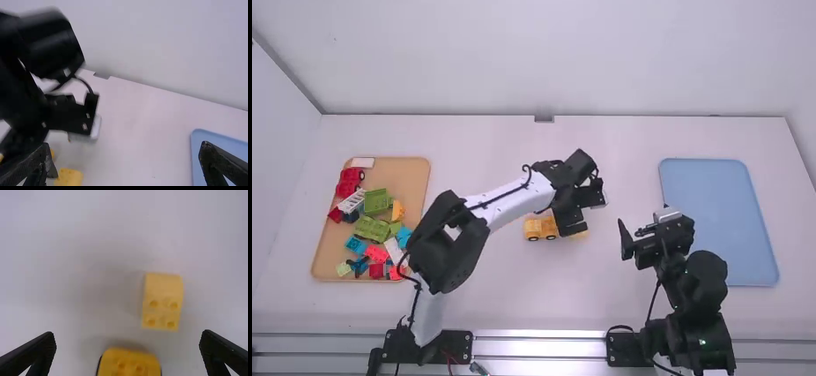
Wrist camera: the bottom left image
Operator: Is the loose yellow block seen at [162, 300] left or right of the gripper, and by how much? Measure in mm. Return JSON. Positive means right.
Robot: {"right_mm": 31}
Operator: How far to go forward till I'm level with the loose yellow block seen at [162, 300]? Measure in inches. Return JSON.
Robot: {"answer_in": 1.8}
